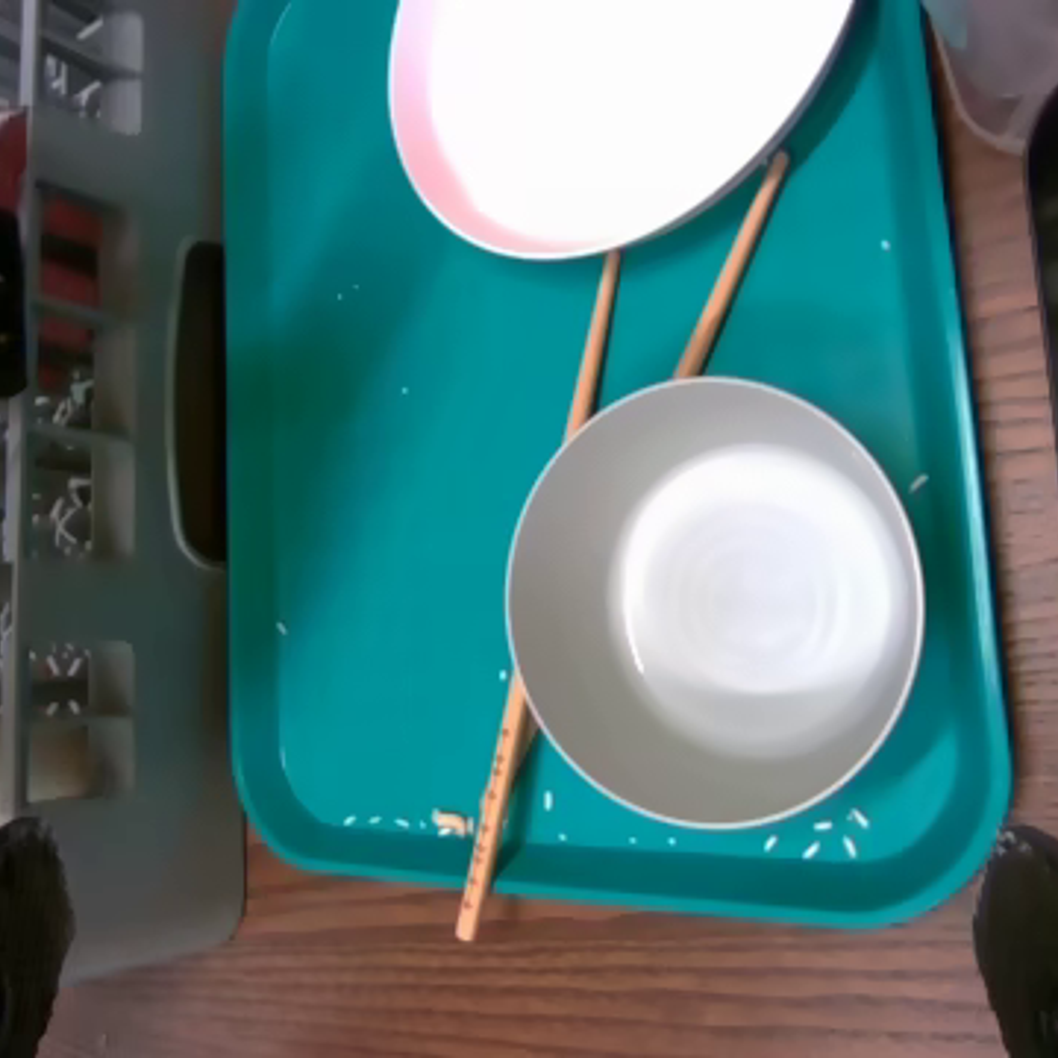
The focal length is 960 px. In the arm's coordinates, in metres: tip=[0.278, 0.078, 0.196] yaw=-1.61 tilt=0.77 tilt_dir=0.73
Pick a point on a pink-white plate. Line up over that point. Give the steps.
Pink-white plate: pixel (589, 113)
Going straight down, the gripper lands at: (902, 726)
Error right in the picture ≈ -0.107 m
Error up in the picture ≈ 0.204 m
Picture right, in the arm's axes = (cos(yaw), sin(yaw)) = (cos(-1.61), sin(-1.61)) = (-0.039, -0.999)
Picture up, in the arm's axes = (-sin(yaw), cos(yaw)) = (0.999, -0.039)
Move = error right · picture right + error up · picture up = -0.107 · (-0.039, -0.999) + 0.204 · (0.999, -0.039) = (0.208, 0.099) m
New position = tip + move = (0.278, 0.078) + (0.208, 0.099) = (0.486, 0.177) m
Length of the move = √(0.208² + 0.099²) = 0.230 m
Lined up to begin with (within 0.02 m)? 0.230 ≥ 0.02, so no
